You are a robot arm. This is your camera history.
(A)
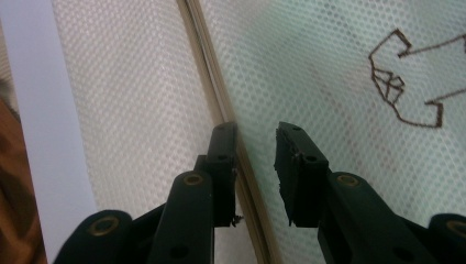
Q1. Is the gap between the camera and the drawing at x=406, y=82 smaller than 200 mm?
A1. yep

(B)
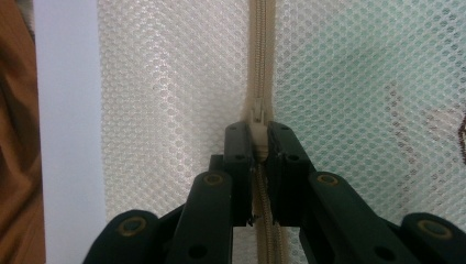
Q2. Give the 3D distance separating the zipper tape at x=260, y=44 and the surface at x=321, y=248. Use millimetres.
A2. 80 mm

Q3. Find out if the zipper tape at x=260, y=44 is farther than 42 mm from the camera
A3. yep

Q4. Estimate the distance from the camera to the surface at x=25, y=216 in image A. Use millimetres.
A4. 202 mm

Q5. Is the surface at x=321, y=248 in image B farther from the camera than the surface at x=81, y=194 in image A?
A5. nope

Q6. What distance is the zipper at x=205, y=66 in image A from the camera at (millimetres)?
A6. 141 mm

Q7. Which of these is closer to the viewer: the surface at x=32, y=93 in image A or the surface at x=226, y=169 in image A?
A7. the surface at x=226, y=169 in image A

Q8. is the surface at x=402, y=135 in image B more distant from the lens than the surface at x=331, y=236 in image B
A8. yep

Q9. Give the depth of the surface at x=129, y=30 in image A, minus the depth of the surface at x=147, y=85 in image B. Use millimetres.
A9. 28 mm

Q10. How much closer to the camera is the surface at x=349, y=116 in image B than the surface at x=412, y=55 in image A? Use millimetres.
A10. 25 mm

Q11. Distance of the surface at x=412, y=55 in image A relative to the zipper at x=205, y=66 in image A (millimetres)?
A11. 129 mm

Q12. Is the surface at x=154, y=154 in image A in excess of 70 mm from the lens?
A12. yep

